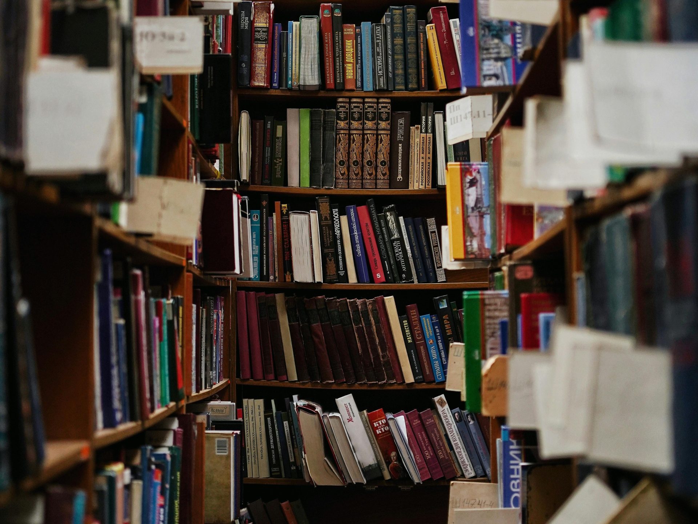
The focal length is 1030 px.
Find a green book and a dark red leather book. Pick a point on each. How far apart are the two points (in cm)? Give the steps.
Green book: at (472, 350), depth ≈ 183.0 cm
Dark red leather book: at (265, 337), depth ≈ 254.6 cm
Difference in the image plane ≈ 42.6 cm
Depth difference = 254.6 - 183.0 = 71.6 cm
Total distance = √(difference in the image plane² + depth difference²) = √(42.6² + 71.6²) = 83.3 cm
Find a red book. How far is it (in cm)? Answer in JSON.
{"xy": [254, 337], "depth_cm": 254.5}
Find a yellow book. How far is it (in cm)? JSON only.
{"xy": [455, 211], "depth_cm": 199.2}
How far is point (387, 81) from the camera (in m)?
2.59
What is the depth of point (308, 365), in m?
2.55
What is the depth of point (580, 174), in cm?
143.9
